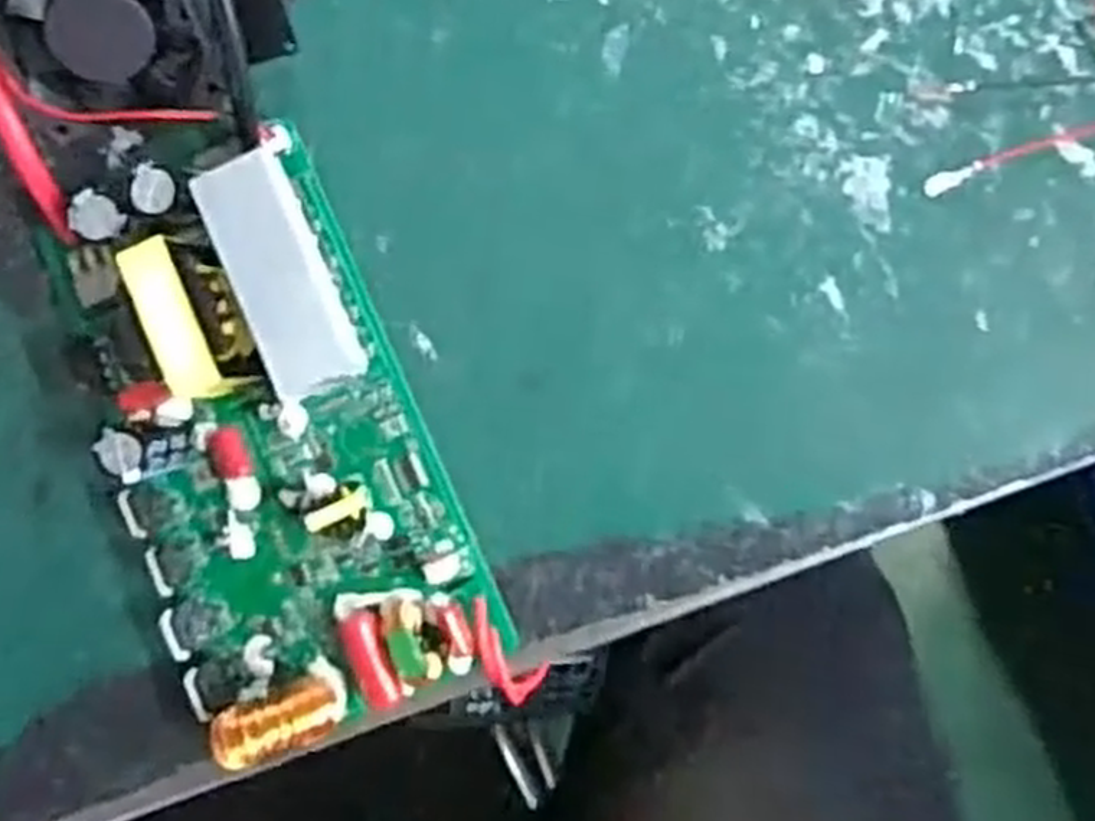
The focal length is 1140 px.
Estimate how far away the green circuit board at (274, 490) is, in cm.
35.0
